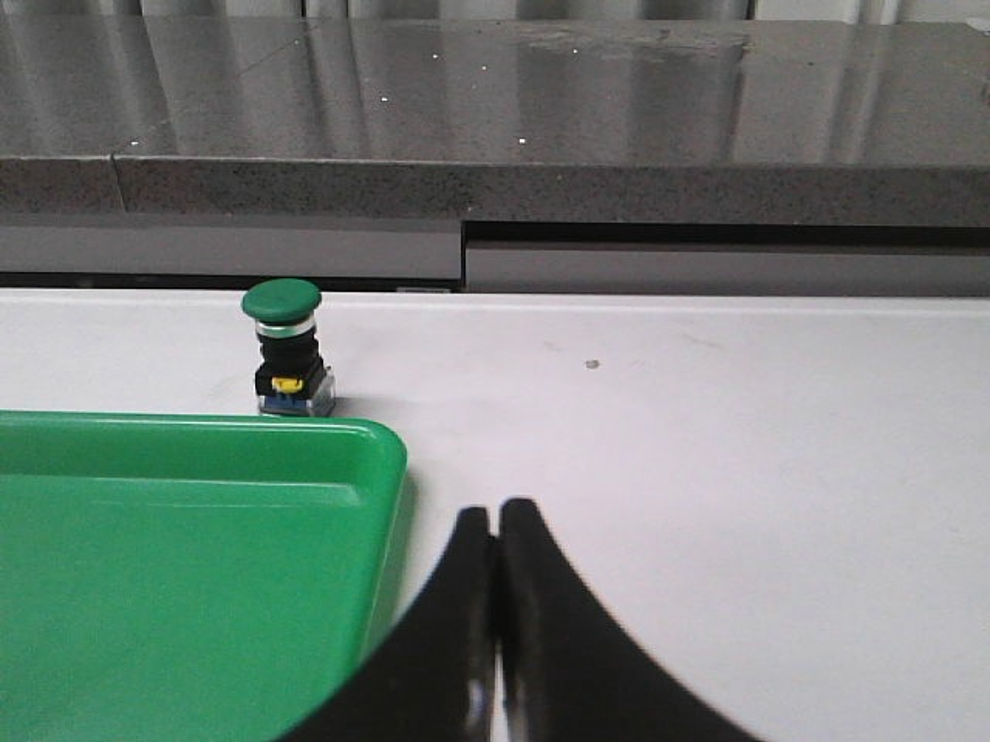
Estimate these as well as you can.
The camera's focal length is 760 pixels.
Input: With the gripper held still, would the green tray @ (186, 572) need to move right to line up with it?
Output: Yes.
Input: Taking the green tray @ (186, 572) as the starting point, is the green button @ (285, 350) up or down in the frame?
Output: Up.
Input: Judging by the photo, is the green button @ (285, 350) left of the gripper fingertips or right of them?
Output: Left.
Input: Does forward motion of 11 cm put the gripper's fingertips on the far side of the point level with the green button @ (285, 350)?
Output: No.
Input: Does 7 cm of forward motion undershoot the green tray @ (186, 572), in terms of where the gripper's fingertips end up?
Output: Yes.
